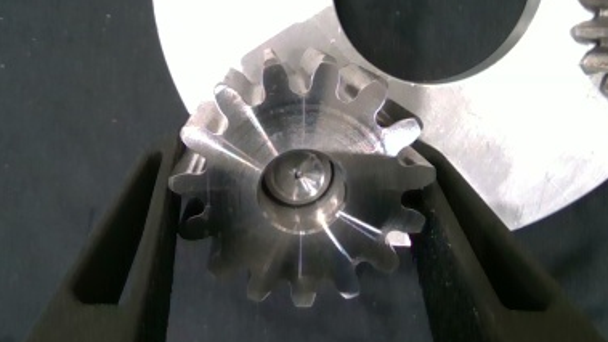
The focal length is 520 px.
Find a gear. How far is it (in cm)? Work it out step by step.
Pixel: (295, 177)
Edges: (200, 107), (400, 247)
Size in the image = sqrt((400 - 200)^2 + (247 - 107)^2) = 244 px
Real size ≈ 5.1 cm
Distance = focal length * real size / size in the image = 520 * 5.1 / 244 = 10.9 cm
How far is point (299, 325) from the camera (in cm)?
16.0
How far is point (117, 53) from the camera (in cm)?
14.0
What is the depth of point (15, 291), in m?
0.160
